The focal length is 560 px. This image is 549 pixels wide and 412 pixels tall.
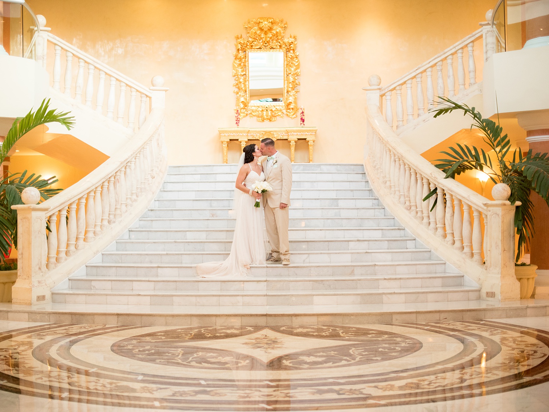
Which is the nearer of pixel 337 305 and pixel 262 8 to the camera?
pixel 337 305

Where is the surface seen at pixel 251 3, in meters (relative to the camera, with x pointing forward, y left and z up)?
(12.42, 0.51, 4.47)

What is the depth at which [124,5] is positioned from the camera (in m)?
12.3

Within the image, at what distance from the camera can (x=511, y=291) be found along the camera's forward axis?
5.95m

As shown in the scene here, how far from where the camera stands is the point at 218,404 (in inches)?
118

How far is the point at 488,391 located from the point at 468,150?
150 inches

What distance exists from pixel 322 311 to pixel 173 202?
3.72m

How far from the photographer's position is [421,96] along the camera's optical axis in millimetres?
8734

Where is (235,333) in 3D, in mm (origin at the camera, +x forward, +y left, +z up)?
(4772, 334, -1087)

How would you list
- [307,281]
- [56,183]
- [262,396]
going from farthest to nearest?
[56,183]
[307,281]
[262,396]

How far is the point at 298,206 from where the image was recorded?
26.7ft

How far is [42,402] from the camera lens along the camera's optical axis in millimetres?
2997

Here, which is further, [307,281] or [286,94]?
[286,94]

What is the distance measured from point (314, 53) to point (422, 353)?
31.2 ft

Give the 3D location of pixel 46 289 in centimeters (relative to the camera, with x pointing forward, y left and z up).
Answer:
(591, 241, -89)

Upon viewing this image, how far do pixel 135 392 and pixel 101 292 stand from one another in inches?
115

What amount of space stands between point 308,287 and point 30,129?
11.8ft

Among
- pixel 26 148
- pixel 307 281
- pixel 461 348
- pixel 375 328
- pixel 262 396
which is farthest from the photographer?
pixel 26 148

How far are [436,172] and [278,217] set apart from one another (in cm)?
200

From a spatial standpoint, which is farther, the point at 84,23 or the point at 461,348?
the point at 84,23

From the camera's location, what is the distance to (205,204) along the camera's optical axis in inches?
322

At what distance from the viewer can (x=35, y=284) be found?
5.79 metres

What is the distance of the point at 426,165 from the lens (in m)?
6.99
